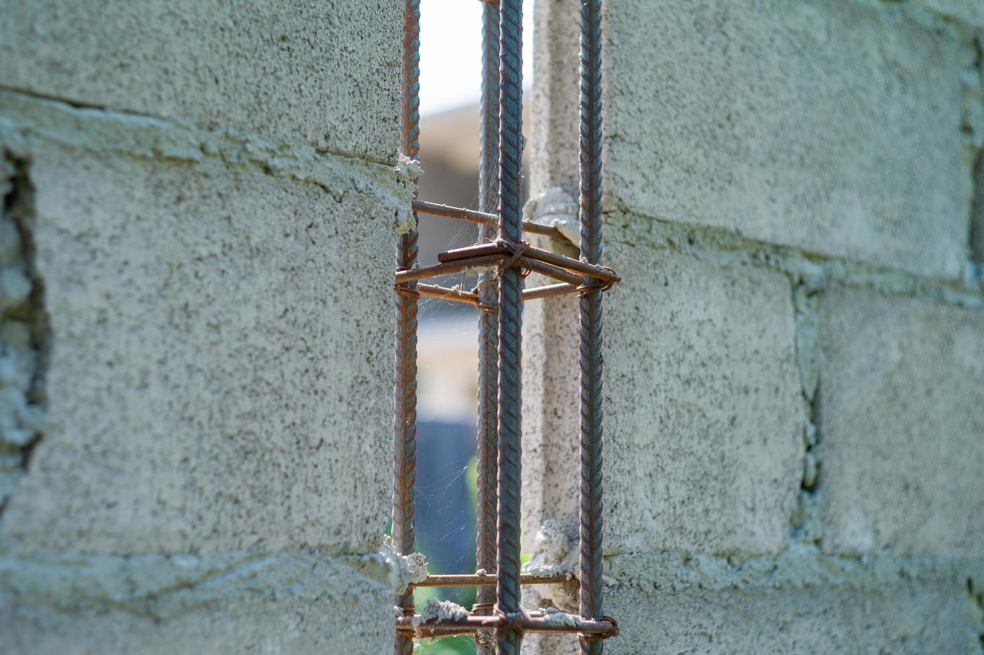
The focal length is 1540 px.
Q: Estimate the distance from the camera to the concrete block seen at [783, 623]. Use a full sentence.
A: The camera sees the concrete block seen at [783, 623] at a depth of 99.9 cm.
Q: What's the z-distance of the spot at pixel [69, 355] from the camera? Use a full sentence.
A: The spot at pixel [69, 355] appears at a camera distance of 73.5 cm.
Q: The spot at pixel [225, 77] closer than 40 cm to the lens? Reply YES or NO.
A: NO
